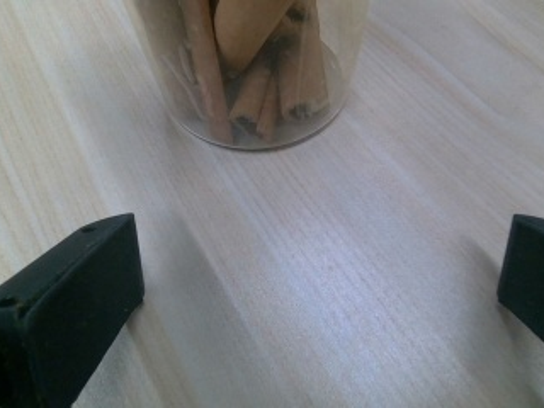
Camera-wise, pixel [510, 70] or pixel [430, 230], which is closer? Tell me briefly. Pixel [430, 230], by the look of it.
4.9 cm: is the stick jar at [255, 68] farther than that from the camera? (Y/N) Y.
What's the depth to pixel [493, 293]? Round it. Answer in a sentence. I'd estimate 9 cm.
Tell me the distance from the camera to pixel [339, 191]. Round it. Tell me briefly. Looks like 11 cm.
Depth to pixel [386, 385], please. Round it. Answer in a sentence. Its depth is about 9 cm.
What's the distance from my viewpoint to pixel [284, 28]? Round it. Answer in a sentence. It's 9 cm away.
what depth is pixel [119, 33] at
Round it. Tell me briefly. Roughly 14 cm from the viewpoint.
